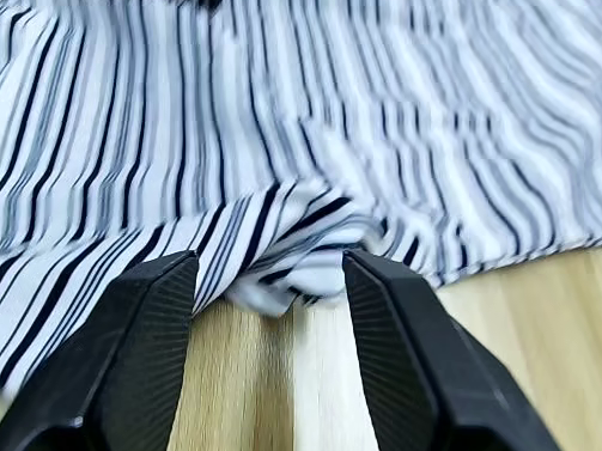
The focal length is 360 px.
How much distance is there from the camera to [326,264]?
13.7 cm

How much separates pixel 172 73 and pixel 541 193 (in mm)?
190

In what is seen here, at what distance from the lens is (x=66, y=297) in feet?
0.39

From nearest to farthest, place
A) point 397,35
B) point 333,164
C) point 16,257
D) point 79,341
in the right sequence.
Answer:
1. point 79,341
2. point 16,257
3. point 333,164
4. point 397,35

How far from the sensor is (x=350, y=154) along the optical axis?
17.6cm

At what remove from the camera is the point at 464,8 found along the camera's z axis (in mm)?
254

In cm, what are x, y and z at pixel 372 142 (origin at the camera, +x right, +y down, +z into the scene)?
(3.5, -4.1, 18.3)

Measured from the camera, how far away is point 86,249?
5.23 inches

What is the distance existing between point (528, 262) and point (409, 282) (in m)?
0.12

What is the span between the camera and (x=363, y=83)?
206mm

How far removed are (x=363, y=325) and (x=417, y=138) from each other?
0.431ft

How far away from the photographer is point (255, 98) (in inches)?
7.30

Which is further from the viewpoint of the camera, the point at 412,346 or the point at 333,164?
the point at 333,164

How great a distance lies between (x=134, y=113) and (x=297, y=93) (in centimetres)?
8.2

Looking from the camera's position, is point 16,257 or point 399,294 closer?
point 399,294

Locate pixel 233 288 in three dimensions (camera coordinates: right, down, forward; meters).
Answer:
(-0.025, 0.024, 0.134)

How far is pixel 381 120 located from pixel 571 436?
15.3 centimetres

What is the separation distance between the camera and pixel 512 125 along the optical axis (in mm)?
200

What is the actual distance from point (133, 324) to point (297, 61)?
0.607 ft

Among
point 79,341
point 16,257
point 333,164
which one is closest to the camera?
point 79,341

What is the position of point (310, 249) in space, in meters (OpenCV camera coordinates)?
(0.004, 0.009, 0.138)

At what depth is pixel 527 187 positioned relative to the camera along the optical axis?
0.590ft

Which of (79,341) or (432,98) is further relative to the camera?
(432,98)
